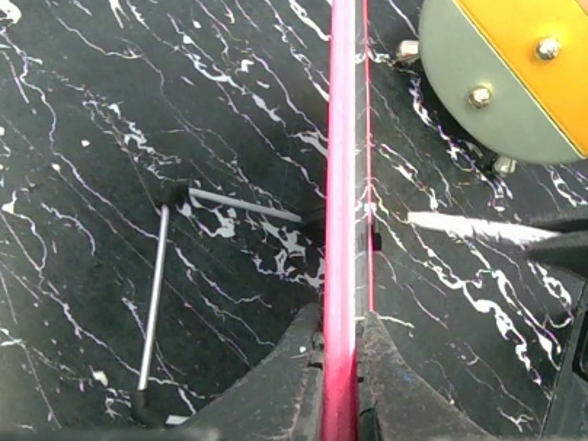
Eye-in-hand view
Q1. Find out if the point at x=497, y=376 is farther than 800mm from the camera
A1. No.

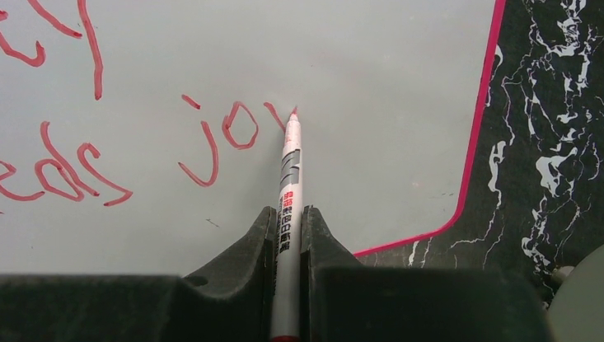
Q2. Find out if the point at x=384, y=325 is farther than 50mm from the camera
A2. No.

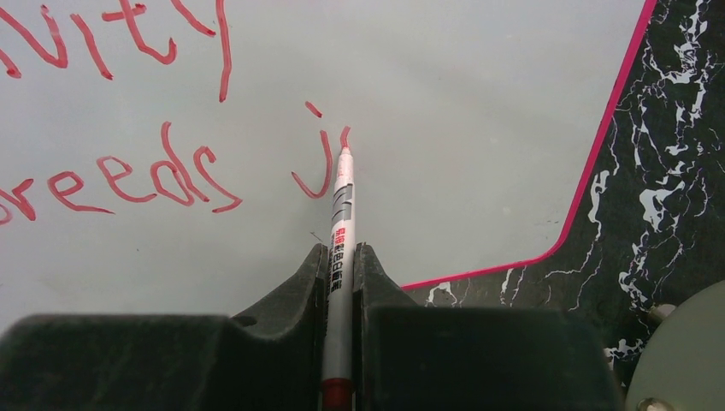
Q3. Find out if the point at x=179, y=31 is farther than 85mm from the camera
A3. Yes.

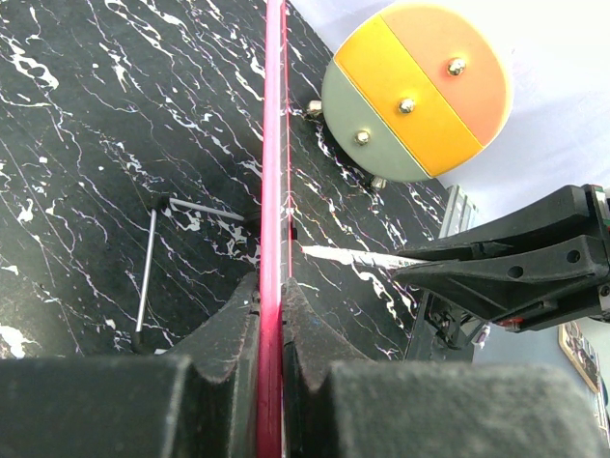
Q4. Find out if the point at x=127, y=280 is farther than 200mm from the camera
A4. Yes.

